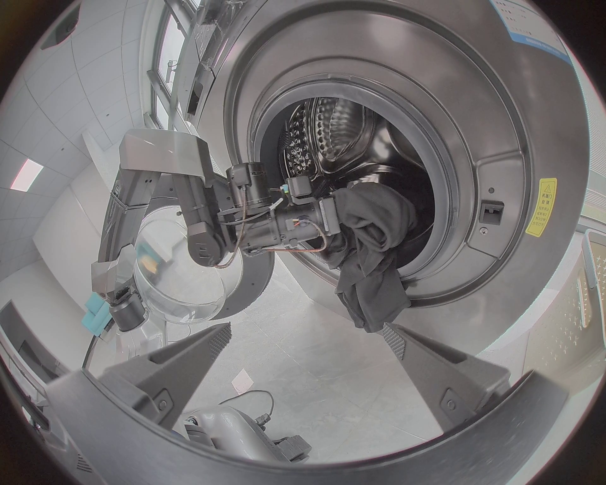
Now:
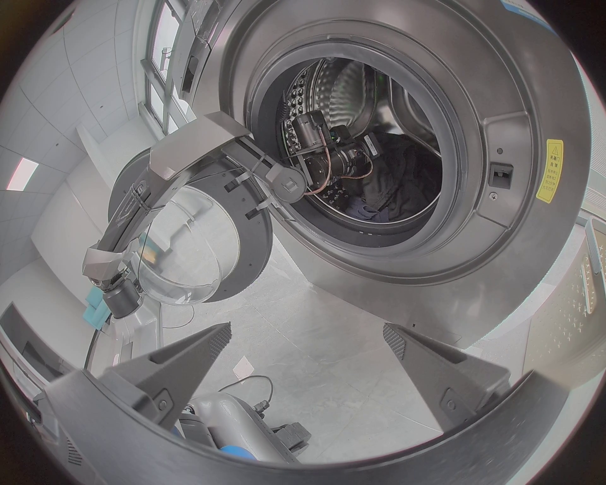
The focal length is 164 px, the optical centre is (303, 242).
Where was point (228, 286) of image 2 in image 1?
[231, 304]
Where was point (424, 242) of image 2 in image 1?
[418, 269]
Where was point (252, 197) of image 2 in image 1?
hidden
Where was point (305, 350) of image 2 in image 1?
[306, 366]
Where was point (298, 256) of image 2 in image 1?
[299, 274]
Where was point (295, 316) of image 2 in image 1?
[296, 332]
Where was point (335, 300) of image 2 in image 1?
[336, 317]
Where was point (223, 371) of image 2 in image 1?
[224, 385]
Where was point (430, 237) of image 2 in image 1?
[424, 265]
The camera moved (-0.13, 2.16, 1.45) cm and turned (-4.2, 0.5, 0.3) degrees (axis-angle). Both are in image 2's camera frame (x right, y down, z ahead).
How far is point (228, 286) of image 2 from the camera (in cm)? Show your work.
Same point in image 1: (231, 304)
Lens distortion: too large to triangulate
Depth ≈ 44.4 cm
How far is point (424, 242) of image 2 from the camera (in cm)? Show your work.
Same point in image 1: (418, 269)
Lens distortion: too large to triangulate
Depth ≈ 18.2 cm
